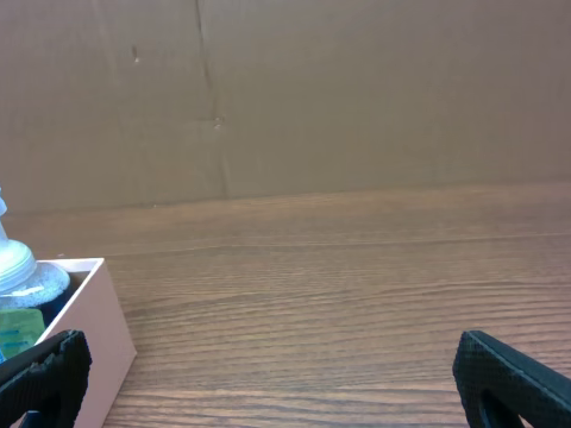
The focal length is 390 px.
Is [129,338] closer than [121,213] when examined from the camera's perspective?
Yes

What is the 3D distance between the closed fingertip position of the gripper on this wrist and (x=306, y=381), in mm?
239

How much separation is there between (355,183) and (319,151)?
80mm

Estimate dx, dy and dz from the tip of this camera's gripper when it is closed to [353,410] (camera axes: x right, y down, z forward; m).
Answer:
(0.055, 0.110, 0.190)

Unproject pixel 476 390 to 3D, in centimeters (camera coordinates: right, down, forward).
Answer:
(4.3, 4.0, 8.8)

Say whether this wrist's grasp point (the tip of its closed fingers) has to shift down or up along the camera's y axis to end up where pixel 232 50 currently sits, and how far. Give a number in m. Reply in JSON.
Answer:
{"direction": "up", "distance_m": 0.264}

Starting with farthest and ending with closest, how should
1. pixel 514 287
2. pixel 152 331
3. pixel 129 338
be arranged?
pixel 514 287 > pixel 152 331 > pixel 129 338

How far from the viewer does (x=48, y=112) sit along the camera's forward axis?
572 millimetres

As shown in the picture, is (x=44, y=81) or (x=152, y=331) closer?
(x=152, y=331)

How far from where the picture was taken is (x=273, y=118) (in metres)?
0.579

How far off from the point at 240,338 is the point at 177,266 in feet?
0.506

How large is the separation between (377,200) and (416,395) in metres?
0.346

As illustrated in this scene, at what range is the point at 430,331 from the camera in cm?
35.1

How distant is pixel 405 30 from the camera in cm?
52.6

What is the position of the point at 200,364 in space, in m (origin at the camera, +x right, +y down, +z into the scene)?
(-0.074, 0.131, 0.332)

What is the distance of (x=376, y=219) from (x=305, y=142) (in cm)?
16.1

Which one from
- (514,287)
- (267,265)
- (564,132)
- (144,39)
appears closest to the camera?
(514,287)

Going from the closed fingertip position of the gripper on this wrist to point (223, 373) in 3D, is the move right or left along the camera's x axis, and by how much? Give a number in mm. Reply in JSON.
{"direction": "left", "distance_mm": 48}

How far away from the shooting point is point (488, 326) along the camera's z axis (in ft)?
1.154

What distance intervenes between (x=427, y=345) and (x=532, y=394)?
0.290 meters

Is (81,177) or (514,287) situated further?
(81,177)

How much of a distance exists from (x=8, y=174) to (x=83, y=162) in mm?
136

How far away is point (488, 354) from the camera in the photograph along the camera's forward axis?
0.274 feet

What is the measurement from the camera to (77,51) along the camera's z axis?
53.4 centimetres

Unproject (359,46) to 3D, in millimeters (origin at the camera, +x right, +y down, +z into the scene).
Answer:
(102, -230, 535)

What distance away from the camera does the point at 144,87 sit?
558mm

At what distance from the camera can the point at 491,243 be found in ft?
1.549
